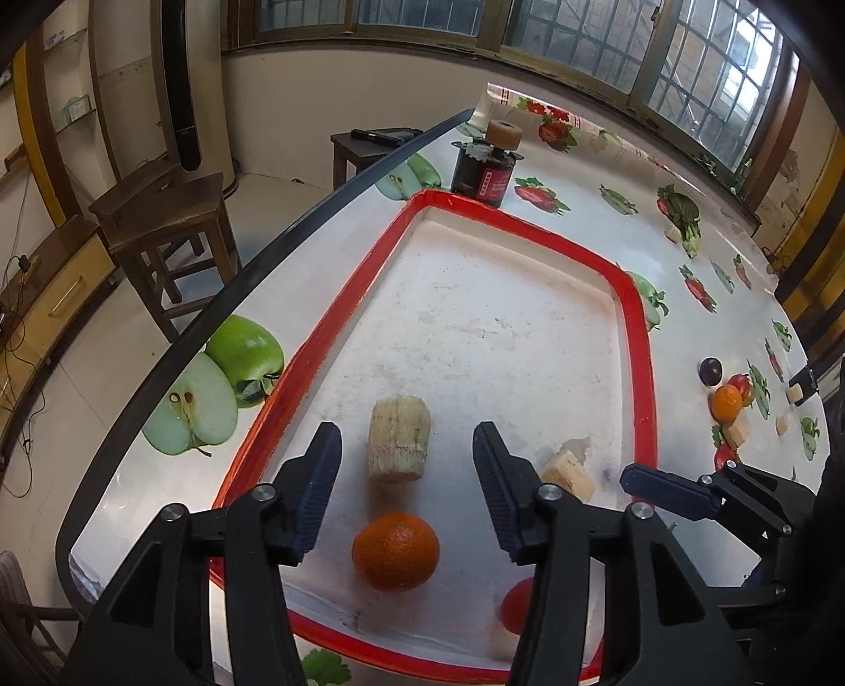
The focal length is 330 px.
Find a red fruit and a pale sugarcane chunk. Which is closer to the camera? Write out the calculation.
Red fruit: at (516, 604), depth ≈ 10.1 cm
Pale sugarcane chunk: at (399, 441), depth ≈ 13.5 cm
Comparison: 10.1 < 13.5
Answer: red fruit
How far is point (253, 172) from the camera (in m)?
1.676
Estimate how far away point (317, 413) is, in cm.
16.4
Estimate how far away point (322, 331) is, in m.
0.163
